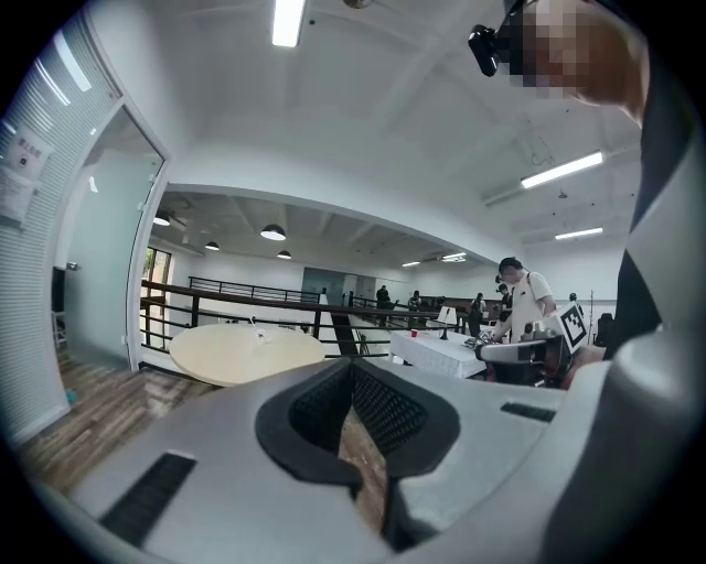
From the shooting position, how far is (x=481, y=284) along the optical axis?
17.152 ft

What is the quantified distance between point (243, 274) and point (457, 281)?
357.54 inches

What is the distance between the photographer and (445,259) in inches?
234.49

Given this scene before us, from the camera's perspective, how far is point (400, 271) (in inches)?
318.40

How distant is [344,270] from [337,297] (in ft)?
4.404

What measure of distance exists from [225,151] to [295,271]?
19.885ft

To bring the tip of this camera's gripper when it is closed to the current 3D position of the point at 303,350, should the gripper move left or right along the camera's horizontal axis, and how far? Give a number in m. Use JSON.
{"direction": "left", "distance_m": 0.330}

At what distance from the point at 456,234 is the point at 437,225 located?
1.602 feet

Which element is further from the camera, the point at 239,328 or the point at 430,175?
the point at 430,175

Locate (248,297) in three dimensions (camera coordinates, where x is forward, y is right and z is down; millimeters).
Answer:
(1577, -1093, 188)

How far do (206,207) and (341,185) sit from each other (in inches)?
211.52

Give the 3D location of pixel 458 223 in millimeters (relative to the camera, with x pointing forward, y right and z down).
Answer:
(2684, 1943, -1056)

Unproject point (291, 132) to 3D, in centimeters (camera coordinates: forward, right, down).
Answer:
(173.4, -82.5, -199.8)

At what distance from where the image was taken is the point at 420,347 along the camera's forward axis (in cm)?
147.2

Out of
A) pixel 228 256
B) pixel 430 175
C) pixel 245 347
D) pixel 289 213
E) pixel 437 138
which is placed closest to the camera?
pixel 245 347

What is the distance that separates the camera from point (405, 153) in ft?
7.696

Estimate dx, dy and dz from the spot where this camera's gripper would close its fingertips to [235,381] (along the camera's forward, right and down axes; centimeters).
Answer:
(42.8, -49.1, 36.7)

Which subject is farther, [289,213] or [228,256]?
[228,256]

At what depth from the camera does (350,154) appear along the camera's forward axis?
6.616 feet

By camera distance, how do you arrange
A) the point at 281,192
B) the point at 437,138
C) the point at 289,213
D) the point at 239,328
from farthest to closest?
the point at 289,213
the point at 437,138
the point at 281,192
the point at 239,328

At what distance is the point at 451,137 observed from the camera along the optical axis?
6.329ft

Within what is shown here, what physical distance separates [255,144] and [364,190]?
154.7cm

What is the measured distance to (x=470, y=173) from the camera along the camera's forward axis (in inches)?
99.64

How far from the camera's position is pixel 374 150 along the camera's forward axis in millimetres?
2155

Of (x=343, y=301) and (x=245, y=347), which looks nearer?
(x=245, y=347)

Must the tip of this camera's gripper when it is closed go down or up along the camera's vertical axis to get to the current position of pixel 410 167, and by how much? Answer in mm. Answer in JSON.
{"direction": "up", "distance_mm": 1926}

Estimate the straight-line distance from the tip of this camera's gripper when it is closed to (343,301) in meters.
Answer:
7.781
